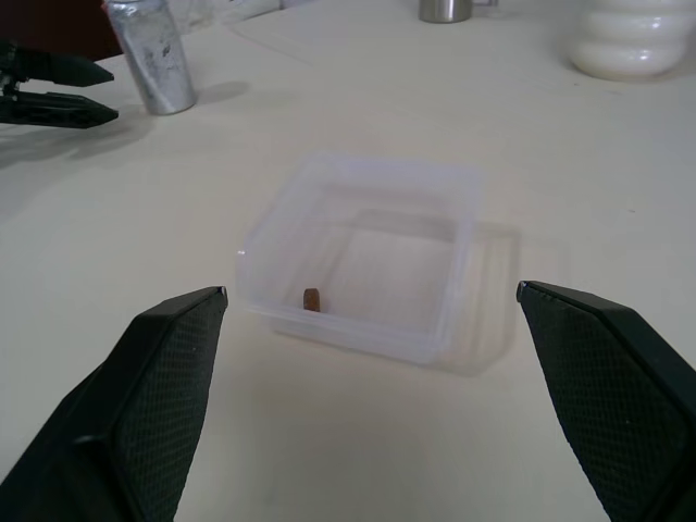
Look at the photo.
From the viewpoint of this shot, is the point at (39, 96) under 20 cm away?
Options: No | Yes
No

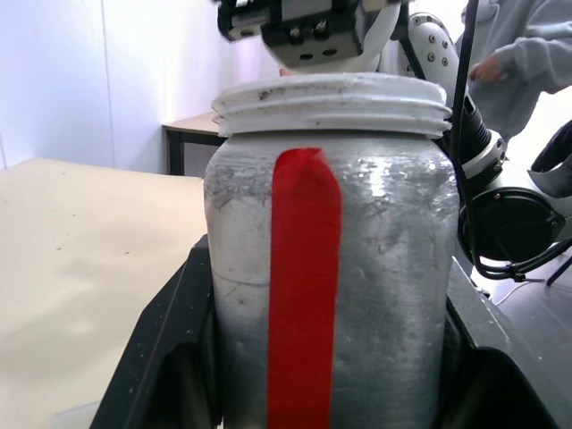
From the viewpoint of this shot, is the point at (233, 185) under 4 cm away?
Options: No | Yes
No

